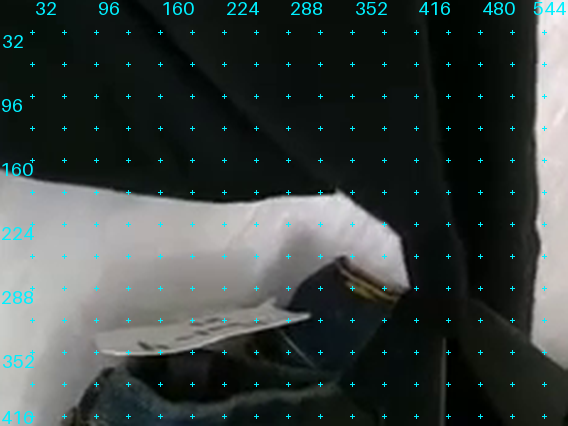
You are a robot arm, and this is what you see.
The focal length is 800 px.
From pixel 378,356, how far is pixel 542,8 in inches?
7.4

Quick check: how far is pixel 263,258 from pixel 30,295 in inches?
2.5

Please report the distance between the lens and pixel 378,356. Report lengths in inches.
3.3

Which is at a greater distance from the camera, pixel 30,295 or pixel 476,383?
pixel 30,295

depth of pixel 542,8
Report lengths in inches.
9.4

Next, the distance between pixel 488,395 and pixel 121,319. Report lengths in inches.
6.3

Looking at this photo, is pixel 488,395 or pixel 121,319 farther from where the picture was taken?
pixel 121,319

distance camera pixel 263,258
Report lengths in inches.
9.0

